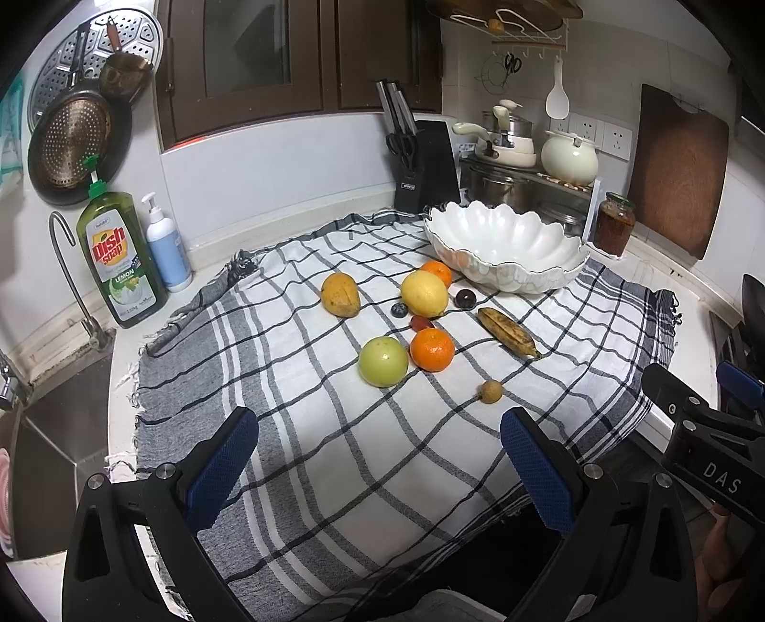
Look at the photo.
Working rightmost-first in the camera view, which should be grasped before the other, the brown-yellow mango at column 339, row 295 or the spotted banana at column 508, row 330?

the spotted banana

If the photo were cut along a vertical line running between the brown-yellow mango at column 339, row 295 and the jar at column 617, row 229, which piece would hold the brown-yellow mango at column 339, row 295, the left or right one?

left

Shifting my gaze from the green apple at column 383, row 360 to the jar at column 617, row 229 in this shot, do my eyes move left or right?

right

